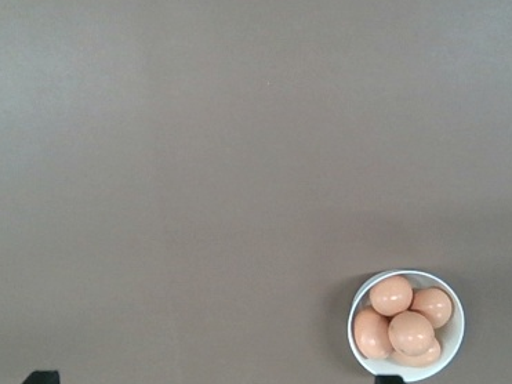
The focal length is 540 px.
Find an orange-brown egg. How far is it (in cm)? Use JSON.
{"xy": [411, 333], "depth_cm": 51.5}
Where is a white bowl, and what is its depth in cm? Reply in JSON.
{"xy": [449, 334], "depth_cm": 54.7}
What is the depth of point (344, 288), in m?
0.579
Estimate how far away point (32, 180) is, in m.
0.565
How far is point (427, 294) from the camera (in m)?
0.540
